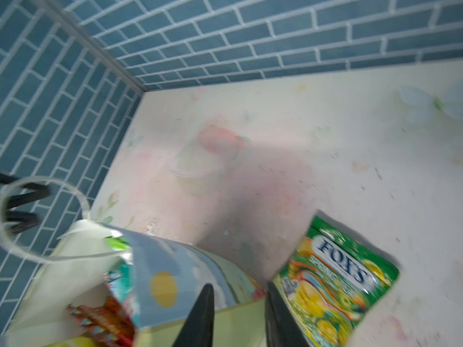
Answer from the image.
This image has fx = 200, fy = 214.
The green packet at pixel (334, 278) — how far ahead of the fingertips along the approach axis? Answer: 0.141 m
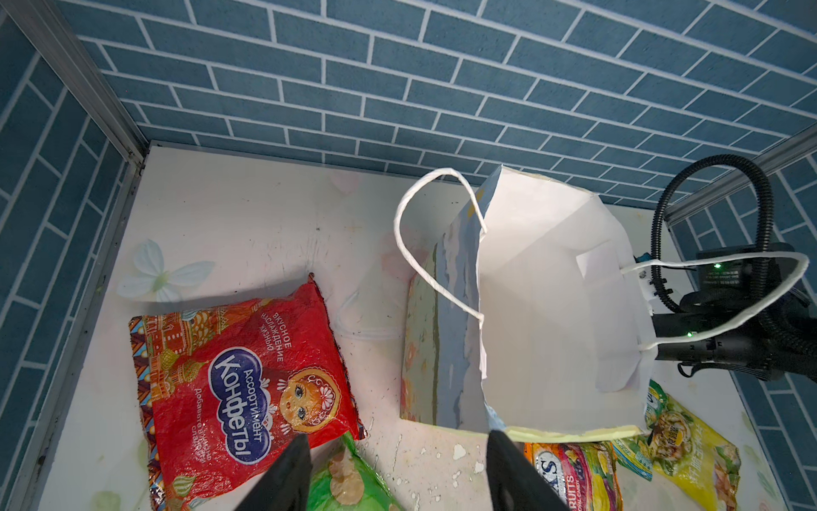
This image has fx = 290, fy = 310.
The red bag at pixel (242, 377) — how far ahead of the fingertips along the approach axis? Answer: 0.192 m
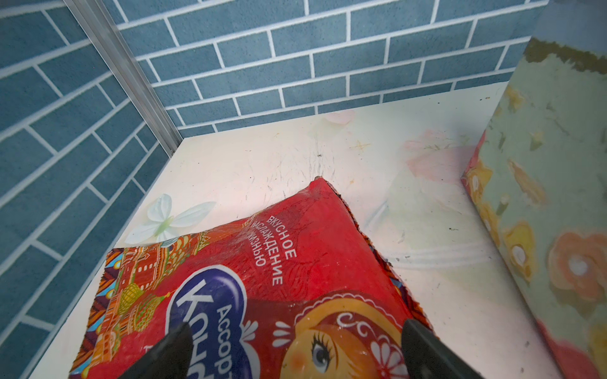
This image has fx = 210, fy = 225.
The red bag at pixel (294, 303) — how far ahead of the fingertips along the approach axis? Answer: 0.015 m
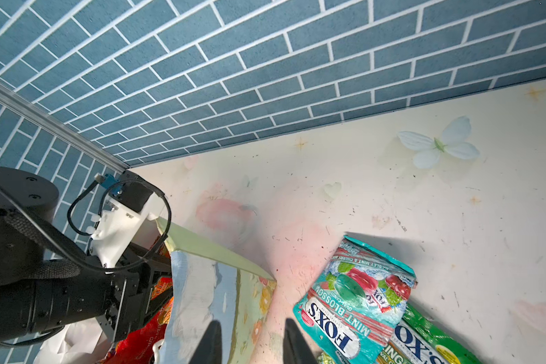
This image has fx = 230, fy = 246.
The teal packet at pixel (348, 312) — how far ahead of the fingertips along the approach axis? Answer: 0.167 m
